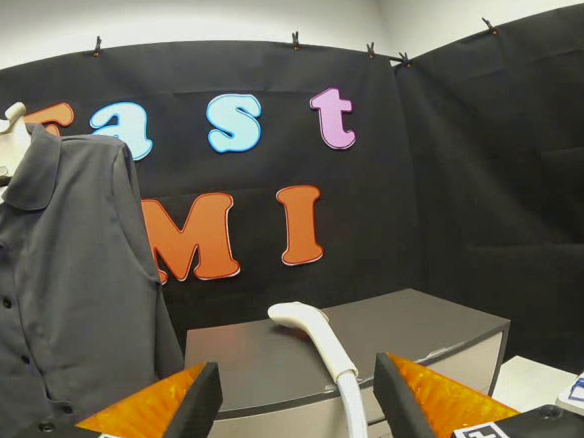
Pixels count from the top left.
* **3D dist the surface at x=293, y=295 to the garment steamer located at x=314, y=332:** 0.778 metres
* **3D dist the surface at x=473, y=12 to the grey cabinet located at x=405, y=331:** 1.764 metres
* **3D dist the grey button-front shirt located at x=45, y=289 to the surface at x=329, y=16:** 2.086 metres
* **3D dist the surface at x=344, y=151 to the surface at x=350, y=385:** 1.211 metres
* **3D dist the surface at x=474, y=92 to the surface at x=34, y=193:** 1.502 metres
